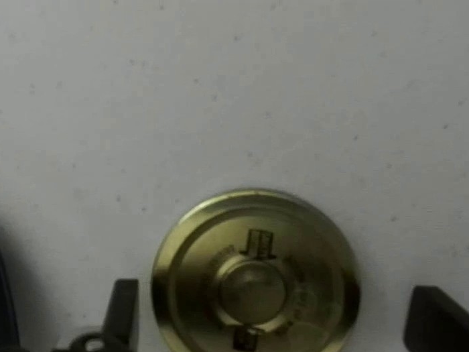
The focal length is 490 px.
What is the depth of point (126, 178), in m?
0.165
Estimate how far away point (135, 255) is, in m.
0.168
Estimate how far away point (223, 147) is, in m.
0.160
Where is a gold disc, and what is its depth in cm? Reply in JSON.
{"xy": [255, 277], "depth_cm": 16.0}
